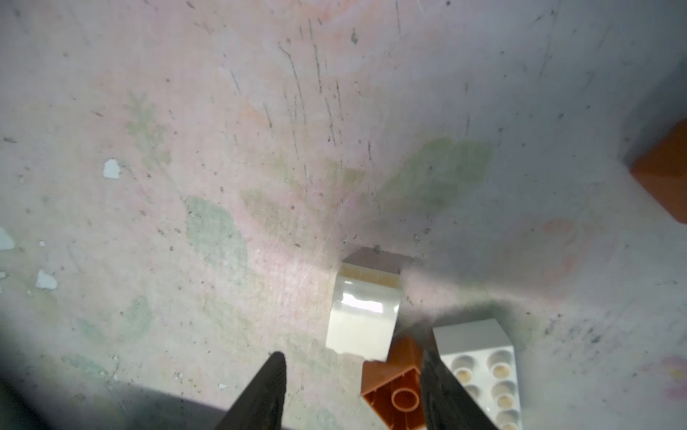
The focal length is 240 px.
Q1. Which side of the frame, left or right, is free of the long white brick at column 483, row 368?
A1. left

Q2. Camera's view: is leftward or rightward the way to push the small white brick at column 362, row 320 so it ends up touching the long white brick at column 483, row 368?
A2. rightward

